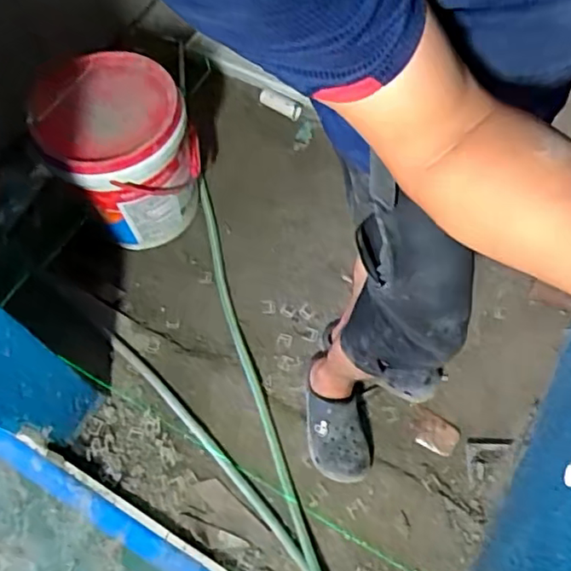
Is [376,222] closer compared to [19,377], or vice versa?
[376,222]

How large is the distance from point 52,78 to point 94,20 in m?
0.36

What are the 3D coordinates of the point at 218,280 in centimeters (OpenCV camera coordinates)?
(-16.2, -1.1, 146.7)

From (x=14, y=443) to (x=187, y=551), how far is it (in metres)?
0.42

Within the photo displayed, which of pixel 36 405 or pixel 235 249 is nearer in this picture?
pixel 36 405

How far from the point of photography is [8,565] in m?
1.08

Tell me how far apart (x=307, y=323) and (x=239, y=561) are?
52.3 cm

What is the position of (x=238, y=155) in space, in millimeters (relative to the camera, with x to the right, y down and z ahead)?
(-127, -349, 1627)

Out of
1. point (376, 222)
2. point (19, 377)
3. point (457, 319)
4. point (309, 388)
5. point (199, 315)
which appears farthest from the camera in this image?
point (199, 315)

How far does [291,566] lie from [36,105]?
1063 millimetres

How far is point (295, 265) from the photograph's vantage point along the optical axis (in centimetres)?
147.9

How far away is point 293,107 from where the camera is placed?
166.1 centimetres

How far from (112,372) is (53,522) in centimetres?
34.0

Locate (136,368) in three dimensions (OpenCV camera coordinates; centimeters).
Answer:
(-33.2, 18.6, 135.5)

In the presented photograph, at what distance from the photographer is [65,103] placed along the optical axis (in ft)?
4.28

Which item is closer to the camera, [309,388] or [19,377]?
[19,377]

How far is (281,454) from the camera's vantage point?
1.24 m

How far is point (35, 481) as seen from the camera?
1.19 m

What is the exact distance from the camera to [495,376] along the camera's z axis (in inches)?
50.47

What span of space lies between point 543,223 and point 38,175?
1.44 metres

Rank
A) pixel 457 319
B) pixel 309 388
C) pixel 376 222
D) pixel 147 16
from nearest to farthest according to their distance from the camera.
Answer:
pixel 376 222
pixel 457 319
pixel 309 388
pixel 147 16

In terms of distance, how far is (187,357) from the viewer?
53.40 inches

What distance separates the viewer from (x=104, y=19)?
1669 mm
